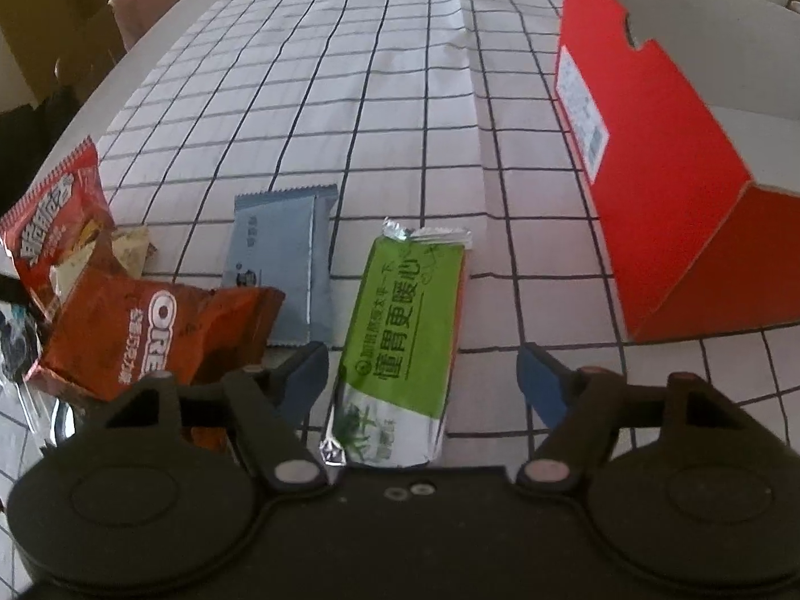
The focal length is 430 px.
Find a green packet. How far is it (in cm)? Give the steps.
Pixel: (405, 335)
Opposite edges: (346, 337), (454, 354)
Size in pixels = sqrt((454 - 346)**2 + (354 - 337)**2) = 109 px
Real size ~ 4.4 cm
Distance = focal length * real size / size in pixels = 430 * 4.4 / 109 = 17.4 cm
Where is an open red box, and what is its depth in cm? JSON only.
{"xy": [688, 227], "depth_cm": 12.7}
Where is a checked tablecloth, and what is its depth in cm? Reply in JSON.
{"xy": [375, 62], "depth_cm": 32.9}
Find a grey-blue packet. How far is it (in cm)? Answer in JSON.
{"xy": [278, 261], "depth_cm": 19.6}
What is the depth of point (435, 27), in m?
0.363
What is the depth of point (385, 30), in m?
0.365
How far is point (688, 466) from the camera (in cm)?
5.0
